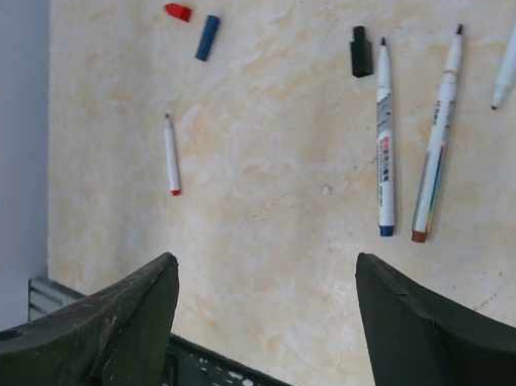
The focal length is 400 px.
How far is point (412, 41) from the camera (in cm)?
26.0
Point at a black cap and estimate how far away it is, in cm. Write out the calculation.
Pixel: (361, 52)
Endpoints: (360, 26), (362, 76)
Size in the image = √((362 − 360)² + (76 − 26)²) = 50 px
Real size ≈ 3.6 cm
Depth = focal length × real size / size in the image = 400 × 3.6 / 50 = 28.8 cm
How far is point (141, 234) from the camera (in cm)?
46.2
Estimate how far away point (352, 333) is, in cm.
29.3
